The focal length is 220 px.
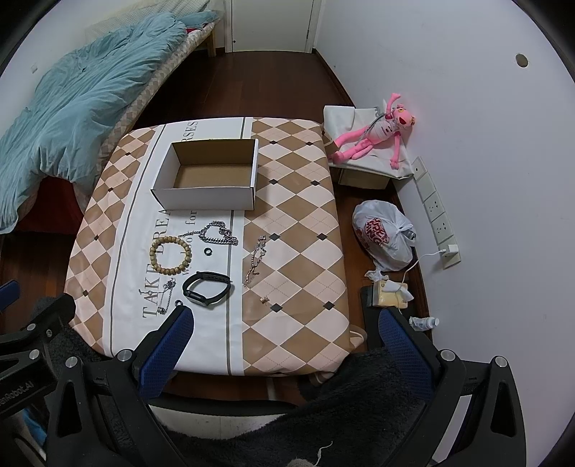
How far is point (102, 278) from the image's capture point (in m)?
0.313

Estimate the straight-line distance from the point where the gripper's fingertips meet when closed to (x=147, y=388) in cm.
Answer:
9.1

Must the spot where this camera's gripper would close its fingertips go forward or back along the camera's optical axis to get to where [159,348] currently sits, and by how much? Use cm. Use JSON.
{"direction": "back", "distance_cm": 5.8}

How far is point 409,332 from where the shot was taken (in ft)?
0.262

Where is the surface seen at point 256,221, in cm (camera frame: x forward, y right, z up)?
(38.9, -5.2, 4.1)

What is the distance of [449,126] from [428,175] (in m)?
0.214

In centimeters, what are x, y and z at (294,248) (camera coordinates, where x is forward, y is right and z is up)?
(37.5, 1.4, -0.7)

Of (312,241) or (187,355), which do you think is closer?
(187,355)

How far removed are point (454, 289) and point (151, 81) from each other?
1417mm

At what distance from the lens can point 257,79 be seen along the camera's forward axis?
1.370 m

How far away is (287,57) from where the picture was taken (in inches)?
64.61

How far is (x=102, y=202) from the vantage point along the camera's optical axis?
372 millimetres

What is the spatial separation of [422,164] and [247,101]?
1.143m

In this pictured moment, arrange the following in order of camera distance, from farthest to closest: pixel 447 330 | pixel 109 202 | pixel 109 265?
pixel 447 330
pixel 109 202
pixel 109 265

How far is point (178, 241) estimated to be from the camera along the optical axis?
35.4 cm

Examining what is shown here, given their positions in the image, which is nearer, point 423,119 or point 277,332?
point 277,332

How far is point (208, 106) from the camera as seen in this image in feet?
3.884

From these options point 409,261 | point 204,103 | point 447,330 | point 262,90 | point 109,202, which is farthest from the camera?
point 262,90

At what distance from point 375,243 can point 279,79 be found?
1492 millimetres

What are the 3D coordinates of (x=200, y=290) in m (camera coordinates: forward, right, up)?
(0.332, -0.136, -0.074)

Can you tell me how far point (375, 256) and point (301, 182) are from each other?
519 mm

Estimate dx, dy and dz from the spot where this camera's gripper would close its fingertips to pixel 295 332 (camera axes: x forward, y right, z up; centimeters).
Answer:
(19.3, 1.3, -9.9)

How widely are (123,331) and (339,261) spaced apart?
401mm

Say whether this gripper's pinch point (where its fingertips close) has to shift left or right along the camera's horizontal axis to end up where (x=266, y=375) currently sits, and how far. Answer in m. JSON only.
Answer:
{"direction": "left", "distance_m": 0.031}

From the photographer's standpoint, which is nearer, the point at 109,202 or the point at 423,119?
the point at 109,202

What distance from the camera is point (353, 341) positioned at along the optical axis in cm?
37.3

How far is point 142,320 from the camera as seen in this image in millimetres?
299
